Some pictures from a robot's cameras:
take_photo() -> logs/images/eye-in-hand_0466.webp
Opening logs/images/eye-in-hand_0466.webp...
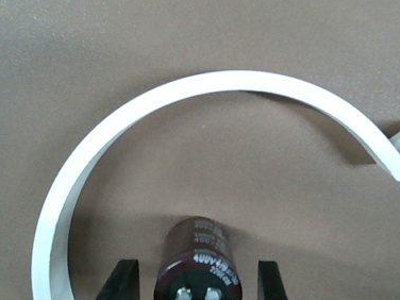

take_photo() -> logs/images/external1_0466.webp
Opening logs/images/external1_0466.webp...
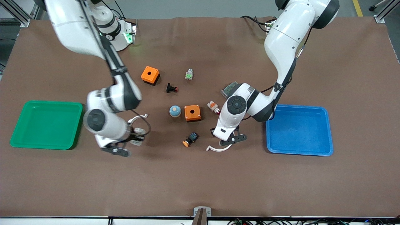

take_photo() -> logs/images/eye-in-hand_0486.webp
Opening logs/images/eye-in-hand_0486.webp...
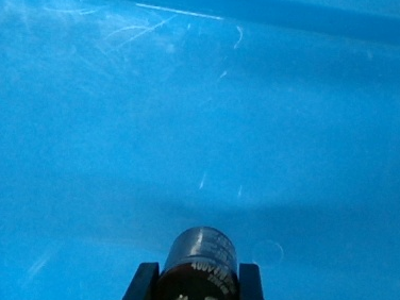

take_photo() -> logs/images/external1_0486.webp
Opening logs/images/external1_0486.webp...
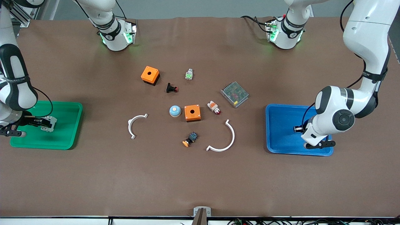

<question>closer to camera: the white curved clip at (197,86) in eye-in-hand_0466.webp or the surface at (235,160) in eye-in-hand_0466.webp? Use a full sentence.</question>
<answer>When the white curved clip at (197,86) in eye-in-hand_0466.webp and the surface at (235,160) in eye-in-hand_0466.webp are compared by distance to the camera, the closer is the white curved clip at (197,86) in eye-in-hand_0466.webp.</answer>
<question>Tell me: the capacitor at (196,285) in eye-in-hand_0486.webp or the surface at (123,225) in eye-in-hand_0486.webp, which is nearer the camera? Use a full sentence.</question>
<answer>Looking at the capacitor at (196,285) in eye-in-hand_0486.webp and the surface at (123,225) in eye-in-hand_0486.webp, what sits nearer the lens is the capacitor at (196,285) in eye-in-hand_0486.webp.</answer>
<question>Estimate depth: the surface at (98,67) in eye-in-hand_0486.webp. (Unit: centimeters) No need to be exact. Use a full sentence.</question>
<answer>The estimated depth of the surface at (98,67) in eye-in-hand_0486.webp from the camera is 19cm.</answer>
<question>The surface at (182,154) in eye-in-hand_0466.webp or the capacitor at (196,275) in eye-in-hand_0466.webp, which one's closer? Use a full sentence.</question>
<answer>The nearer to the camera, of the capacitor at (196,275) in eye-in-hand_0466.webp and the surface at (182,154) in eye-in-hand_0466.webp, is the capacitor at (196,275) in eye-in-hand_0466.webp.</answer>
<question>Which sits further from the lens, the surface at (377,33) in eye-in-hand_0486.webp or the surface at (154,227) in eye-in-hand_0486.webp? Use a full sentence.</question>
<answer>Of the two, the surface at (154,227) in eye-in-hand_0486.webp and the surface at (377,33) in eye-in-hand_0486.webp, the farther is the surface at (154,227) in eye-in-hand_0486.webp.</answer>
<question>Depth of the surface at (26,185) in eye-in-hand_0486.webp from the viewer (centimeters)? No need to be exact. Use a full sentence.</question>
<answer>Relative to the camera, the surface at (26,185) in eye-in-hand_0486.webp sits at a depth of 22cm.</answer>
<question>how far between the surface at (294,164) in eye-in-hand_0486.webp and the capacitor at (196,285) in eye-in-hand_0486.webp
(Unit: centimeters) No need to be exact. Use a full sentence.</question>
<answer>The Euclidean distance from the surface at (294,164) in eye-in-hand_0486.webp to the capacitor at (196,285) in eye-in-hand_0486.webp measures 8cm.</answer>
